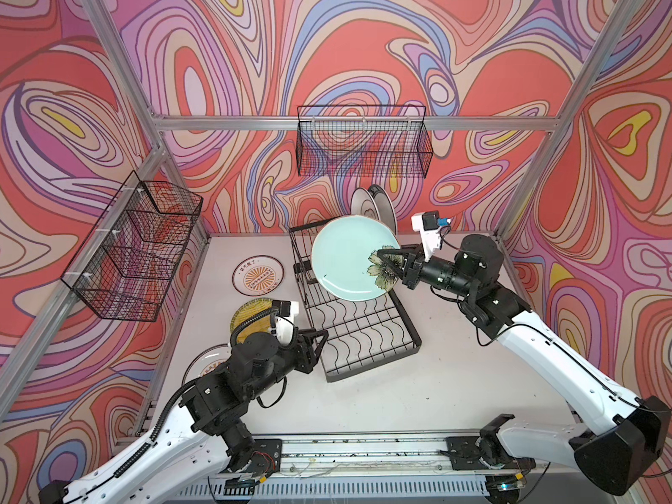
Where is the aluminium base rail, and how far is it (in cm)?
(389, 468), 74.4 cm
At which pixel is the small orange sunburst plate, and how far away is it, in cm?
(255, 275), 109.8 cm
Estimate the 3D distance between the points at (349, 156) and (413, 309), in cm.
54.6
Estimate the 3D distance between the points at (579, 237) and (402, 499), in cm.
81.6
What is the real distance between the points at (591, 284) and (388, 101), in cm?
74.3
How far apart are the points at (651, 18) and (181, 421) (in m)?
1.211
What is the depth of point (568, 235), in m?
0.899
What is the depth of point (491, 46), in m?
0.792
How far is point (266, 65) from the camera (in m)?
0.822
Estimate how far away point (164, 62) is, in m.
0.802
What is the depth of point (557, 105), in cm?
88.4
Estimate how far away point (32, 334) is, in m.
0.554
